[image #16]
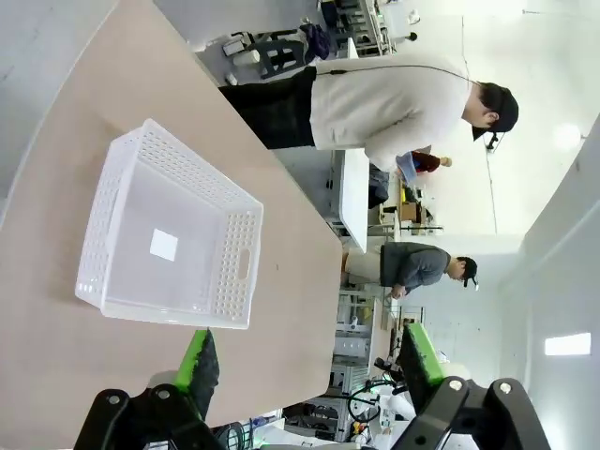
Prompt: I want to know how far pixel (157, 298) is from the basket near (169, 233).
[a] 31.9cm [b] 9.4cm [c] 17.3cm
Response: b

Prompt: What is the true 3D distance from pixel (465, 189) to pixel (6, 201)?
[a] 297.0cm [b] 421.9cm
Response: b

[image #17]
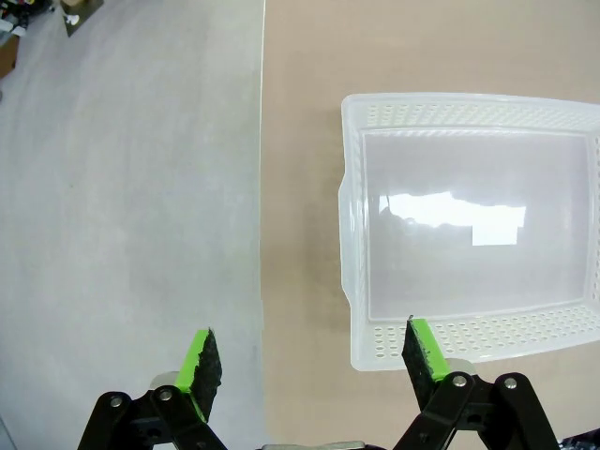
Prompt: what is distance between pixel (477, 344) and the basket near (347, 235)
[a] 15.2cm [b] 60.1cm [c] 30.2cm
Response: a

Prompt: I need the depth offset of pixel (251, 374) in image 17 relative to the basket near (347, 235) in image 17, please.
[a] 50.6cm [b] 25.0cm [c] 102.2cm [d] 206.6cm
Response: c

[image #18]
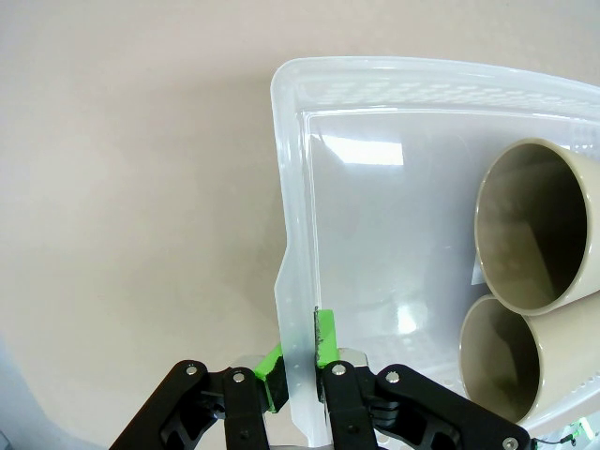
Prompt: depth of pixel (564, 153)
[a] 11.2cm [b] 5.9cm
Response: a

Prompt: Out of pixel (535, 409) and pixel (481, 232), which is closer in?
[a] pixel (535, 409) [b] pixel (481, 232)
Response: a

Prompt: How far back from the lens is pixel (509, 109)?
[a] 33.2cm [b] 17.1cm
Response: b

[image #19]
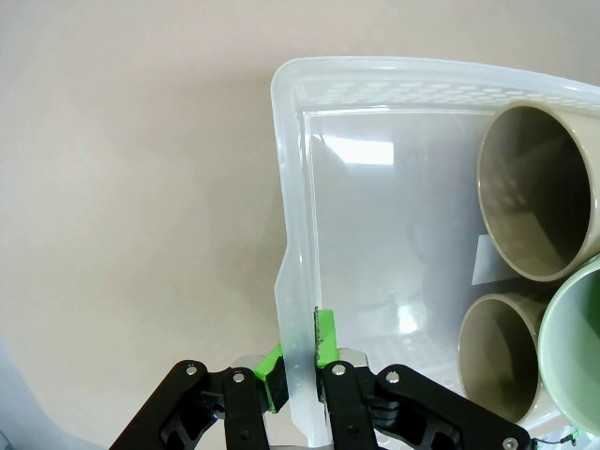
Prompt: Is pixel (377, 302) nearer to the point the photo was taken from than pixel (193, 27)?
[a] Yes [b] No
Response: b

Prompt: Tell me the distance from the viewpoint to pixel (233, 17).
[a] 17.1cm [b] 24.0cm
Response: a

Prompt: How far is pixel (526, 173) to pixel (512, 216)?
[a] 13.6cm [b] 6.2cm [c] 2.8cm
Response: c

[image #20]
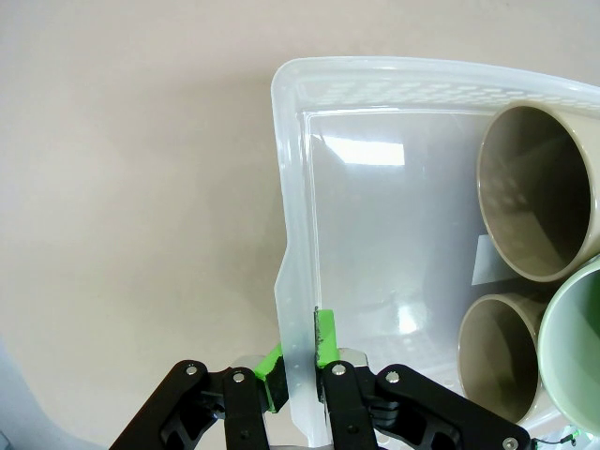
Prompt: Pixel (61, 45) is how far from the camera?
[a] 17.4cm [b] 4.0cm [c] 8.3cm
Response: a

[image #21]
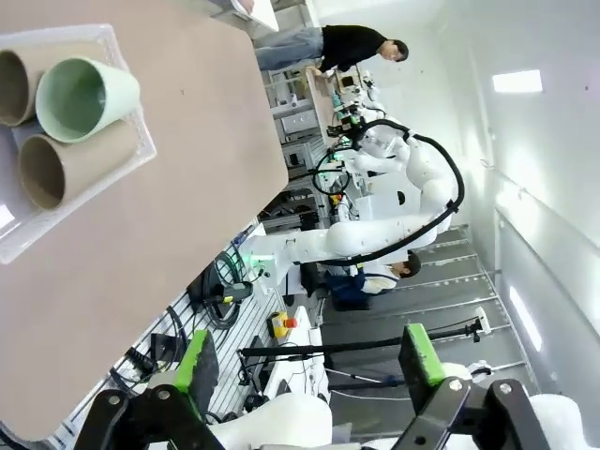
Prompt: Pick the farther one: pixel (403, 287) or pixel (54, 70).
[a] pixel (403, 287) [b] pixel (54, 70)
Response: a

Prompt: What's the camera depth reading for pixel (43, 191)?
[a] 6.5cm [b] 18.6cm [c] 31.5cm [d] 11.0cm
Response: c

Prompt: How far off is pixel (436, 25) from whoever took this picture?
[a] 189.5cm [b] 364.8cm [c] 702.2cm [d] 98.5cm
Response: b

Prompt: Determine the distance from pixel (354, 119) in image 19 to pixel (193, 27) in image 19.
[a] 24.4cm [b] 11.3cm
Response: b

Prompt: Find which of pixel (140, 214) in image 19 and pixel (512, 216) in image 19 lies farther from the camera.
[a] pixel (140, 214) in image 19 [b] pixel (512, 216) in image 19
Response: a

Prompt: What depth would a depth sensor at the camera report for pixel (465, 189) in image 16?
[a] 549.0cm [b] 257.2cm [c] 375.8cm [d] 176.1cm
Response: c

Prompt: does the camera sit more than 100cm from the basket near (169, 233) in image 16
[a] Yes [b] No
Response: b

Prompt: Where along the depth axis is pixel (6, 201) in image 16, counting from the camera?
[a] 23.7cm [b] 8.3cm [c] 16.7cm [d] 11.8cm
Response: a

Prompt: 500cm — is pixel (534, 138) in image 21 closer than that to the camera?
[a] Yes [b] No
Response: a

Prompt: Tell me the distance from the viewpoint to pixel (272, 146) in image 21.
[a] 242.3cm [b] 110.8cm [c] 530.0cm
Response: b

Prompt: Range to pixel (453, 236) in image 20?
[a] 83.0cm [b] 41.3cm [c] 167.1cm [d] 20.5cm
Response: d

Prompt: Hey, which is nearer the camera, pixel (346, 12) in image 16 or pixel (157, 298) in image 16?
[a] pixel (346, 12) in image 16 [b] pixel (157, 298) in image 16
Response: b

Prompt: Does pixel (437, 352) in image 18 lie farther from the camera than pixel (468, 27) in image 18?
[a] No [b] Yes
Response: b

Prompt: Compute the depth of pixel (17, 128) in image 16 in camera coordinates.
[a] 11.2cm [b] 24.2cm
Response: b

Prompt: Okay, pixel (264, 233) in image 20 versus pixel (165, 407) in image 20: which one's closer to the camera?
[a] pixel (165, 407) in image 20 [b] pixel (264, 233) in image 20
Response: a

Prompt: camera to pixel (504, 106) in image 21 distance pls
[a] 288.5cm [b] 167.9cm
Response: a

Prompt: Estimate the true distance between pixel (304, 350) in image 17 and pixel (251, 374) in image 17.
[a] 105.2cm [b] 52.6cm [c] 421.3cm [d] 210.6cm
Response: a

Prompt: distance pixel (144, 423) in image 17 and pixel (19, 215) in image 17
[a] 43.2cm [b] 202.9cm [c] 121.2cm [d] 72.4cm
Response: b

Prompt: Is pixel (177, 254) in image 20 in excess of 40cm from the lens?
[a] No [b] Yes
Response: a

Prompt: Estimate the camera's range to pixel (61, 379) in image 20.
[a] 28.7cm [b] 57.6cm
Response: a

